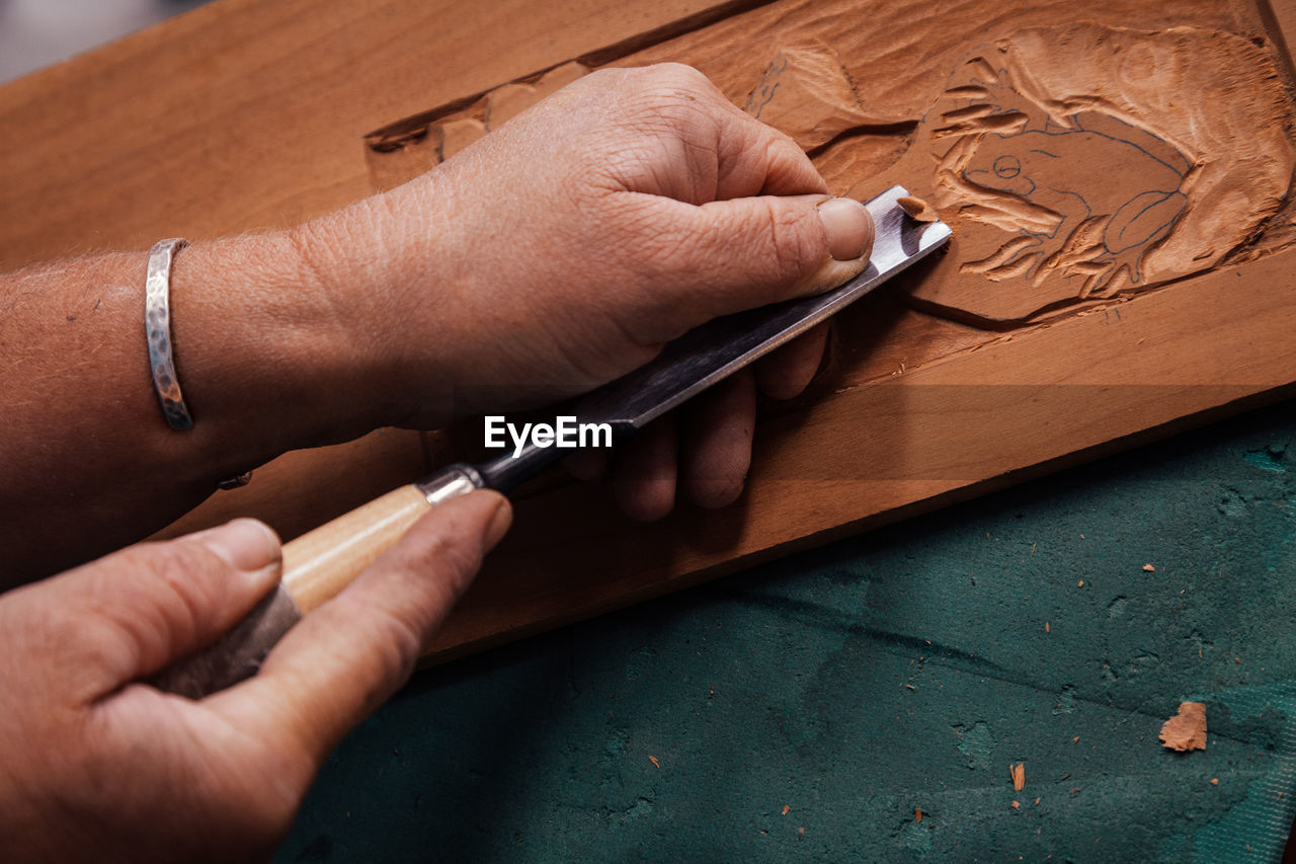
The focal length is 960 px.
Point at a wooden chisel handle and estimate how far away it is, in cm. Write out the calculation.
Pixel: (314, 578)
Endpoints: (169, 691), (464, 465)
Size in the image = √((464 - 169)² + (691 - 465)²) = 372 px
Physical size ≈ 9.4 cm
Depth = focal length · physical size / size in the image = 960 · 9.4 / 372 = 24.3 cm
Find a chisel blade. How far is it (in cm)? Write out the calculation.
Pixel: (758, 326)
Endpoints: (582, 419), (943, 222)
Size in the image = √((943 - 582)² + (419 - 222)²) = 411 px
Physical size ≈ 13.1 cm
Depth = focal length · physical size / size in the image = 960 · 13.1 / 411 = 30.6 cm
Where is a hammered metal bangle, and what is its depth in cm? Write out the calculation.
Pixel: (163, 332)
Endpoints: (157, 243), (172, 428)
Size in the image = √((172 - 157)² + (428 - 243)²) = 186 px
Physical size ≈ 5.8 cm
Depth = focal length · physical size / size in the image = 960 · 5.8 / 186 = 29.9 cm
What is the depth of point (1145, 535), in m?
0.333
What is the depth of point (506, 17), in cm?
38.8
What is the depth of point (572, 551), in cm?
34.4
